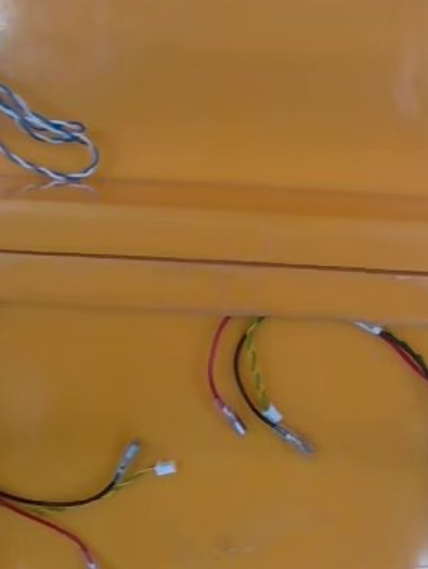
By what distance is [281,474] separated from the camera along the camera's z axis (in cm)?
26.3

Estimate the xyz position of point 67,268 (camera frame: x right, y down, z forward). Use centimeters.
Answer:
(-4.4, -0.5, 18.1)

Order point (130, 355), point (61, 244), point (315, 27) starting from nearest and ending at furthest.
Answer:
point (61, 244) < point (315, 27) < point (130, 355)

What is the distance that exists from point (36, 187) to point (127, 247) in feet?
0.21

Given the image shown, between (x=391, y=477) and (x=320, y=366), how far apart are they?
0.07m

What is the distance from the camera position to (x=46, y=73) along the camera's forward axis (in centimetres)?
23.1

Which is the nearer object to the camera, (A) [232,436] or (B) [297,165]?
(B) [297,165]

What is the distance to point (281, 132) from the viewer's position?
0.23 m

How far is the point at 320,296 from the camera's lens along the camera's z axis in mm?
181

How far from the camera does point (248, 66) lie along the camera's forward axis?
9.03 inches

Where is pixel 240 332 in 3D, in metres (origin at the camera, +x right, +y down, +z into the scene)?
(0.011, 0.021, 0.250)

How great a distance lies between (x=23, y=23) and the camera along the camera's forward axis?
22.8 centimetres

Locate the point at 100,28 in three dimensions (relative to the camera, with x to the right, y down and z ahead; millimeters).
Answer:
(-41, -93, 228)

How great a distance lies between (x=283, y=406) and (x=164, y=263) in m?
0.11

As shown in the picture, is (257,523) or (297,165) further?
(257,523)

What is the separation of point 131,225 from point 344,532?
0.606ft

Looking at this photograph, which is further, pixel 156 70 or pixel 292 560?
pixel 292 560

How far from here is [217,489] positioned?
0.867ft

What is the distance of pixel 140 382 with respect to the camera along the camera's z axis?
0.837 feet

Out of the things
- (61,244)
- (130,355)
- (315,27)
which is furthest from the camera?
(130,355)

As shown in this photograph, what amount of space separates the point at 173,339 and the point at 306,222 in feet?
0.32

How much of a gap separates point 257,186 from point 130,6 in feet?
0.26

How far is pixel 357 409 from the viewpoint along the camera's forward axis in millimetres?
256
